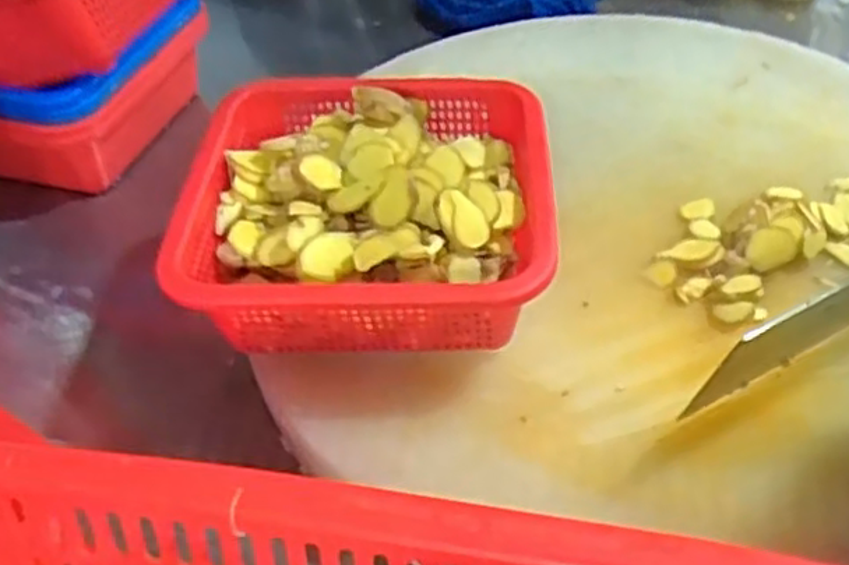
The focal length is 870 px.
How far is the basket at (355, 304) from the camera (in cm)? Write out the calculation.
Edge pixels: (159, 246), (557, 243)
Real size ≈ 21.3 cm
Size in pixels = √((557 - 159)² + (246 - 243)²) = 398 px
Depth = focal length · real size / size in pixels = 870 · 21.3 / 398 = 46.6 cm
